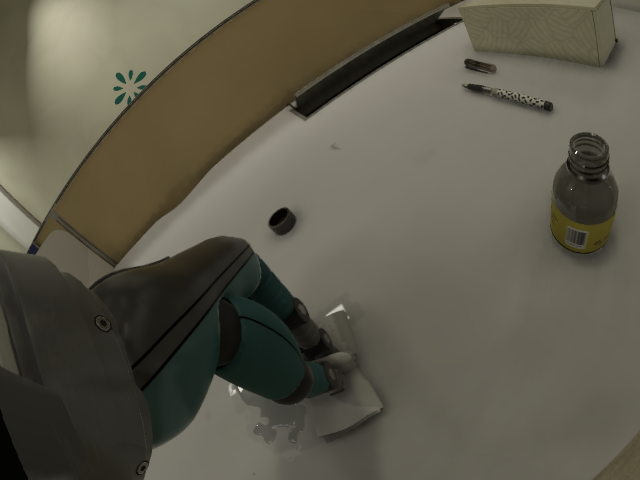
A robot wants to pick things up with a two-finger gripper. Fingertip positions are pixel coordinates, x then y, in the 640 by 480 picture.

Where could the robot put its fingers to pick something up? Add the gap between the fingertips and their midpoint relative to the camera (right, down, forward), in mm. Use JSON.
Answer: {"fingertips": [[267, 240], [301, 207]], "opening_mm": 49, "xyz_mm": [-37, -17, 305]}

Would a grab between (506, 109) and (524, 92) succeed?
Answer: Yes

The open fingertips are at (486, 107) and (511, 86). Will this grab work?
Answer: Yes

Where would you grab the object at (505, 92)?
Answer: [[496, 106], [516, 90]]

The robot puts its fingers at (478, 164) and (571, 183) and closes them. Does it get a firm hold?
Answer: No

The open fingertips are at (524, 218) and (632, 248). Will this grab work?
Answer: No

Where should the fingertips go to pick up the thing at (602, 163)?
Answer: [[534, 185], [634, 207]]

